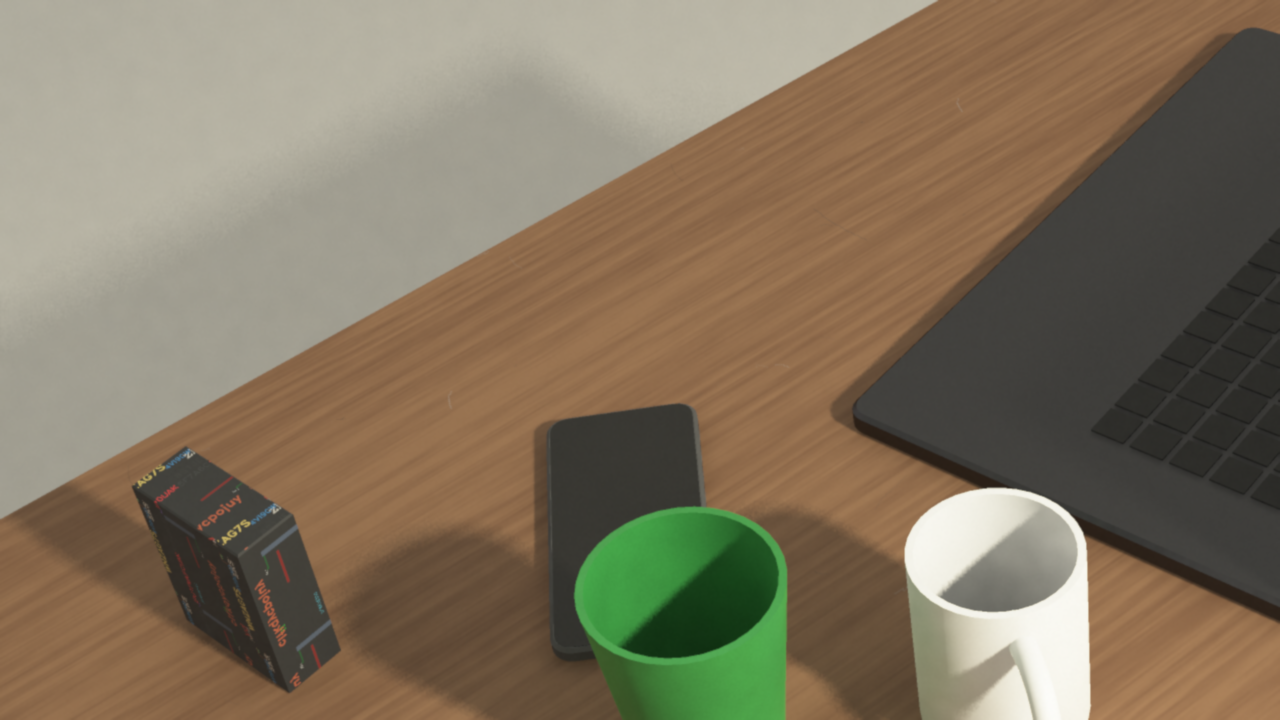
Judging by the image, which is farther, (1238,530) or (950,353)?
(950,353)

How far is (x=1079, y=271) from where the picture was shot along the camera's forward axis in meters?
1.036

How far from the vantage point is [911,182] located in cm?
112.7

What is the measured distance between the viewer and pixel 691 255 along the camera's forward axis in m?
1.108

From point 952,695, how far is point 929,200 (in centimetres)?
35.5

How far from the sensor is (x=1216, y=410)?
95.3 centimetres

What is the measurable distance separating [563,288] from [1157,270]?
288mm

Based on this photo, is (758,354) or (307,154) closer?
(758,354)

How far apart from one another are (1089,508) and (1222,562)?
0.060m

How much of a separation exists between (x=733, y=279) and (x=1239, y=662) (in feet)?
1.091

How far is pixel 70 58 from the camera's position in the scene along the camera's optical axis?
102.23 inches

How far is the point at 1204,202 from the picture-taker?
1.061 meters

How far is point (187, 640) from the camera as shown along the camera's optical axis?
95.8 centimetres

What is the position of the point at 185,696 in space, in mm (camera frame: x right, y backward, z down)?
(-191, -933, 141)

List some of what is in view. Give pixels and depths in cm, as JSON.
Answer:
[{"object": "box", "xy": [238, 567], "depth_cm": 87.8}]

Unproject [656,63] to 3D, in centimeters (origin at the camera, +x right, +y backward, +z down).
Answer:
(1.8, -240.4, -32.1)

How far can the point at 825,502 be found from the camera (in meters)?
0.964

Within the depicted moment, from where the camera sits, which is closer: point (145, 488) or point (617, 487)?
point (145, 488)
